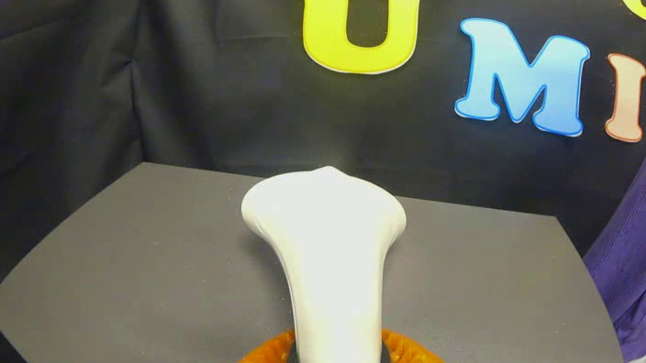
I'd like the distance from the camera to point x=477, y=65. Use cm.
57.7 centimeters
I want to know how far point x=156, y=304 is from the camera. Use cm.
19.3 centimeters
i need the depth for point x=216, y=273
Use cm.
23.1 centimeters
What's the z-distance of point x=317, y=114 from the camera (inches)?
27.2 inches
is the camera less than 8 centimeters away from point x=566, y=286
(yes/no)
no
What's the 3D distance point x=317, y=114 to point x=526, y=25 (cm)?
58.3 centimeters
